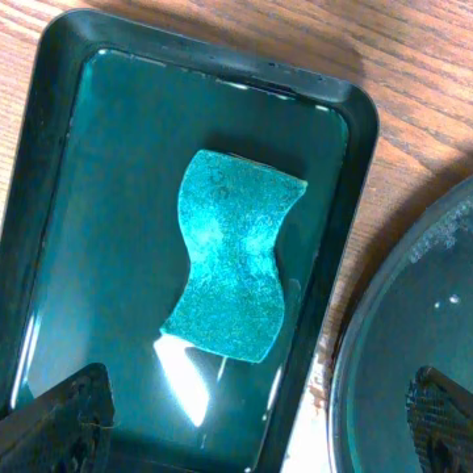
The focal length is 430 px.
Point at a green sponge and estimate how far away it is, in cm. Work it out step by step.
Pixel: (233, 256)
Endpoints: (214, 353), (247, 159)
Size in pixels = √((247 - 214)² + (353 - 159)²) = 197 px
Real size ≈ 12.3 cm
Distance = focal length · real size / size in pixels = 430 · 12.3 / 197 = 26.8 cm
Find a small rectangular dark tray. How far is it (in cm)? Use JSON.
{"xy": [9, 264], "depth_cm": 25.2}
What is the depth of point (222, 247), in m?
0.262
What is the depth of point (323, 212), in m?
0.281
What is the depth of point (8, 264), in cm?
25.1
